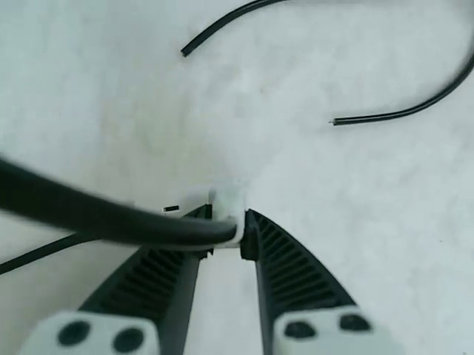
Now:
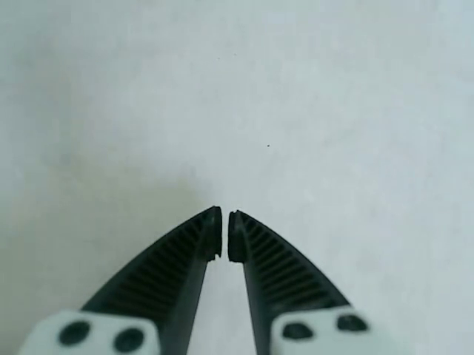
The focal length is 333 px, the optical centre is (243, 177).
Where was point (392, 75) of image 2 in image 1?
out of view
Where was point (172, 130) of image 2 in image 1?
[365, 282]
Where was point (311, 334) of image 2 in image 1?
on the gripper
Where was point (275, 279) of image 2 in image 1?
on the gripper
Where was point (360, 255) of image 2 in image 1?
out of view
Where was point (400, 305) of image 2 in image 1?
out of view
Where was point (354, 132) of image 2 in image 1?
out of view
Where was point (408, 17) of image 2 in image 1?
out of view
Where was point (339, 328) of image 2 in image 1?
on the gripper
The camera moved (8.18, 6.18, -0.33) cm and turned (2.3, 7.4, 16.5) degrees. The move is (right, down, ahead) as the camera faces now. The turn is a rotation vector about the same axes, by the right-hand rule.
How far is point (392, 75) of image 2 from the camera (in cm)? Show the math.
Same point in image 1: out of view, so can't triangulate
Depth ≈ 16.9 cm
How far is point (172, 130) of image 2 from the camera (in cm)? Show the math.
Same point in image 1: (365, 282)
Lens distortion: small
Without the rotation = (365, 282) rotated by (-2.3, -7.4, -16.5) degrees = (345, 260)
Parallax in x = 345 - 172 = 173 px
Pixels from centre = 345 - 243 = 102 px
Depth = (focal length × move right - pixels from centre × move ahead) / parallax = (333 × 8.18 - 102 × (-0.33)) / 173 = (2723.94 - (-33.66)) / 173 = 2757.6 / 173 = 15.9 cm
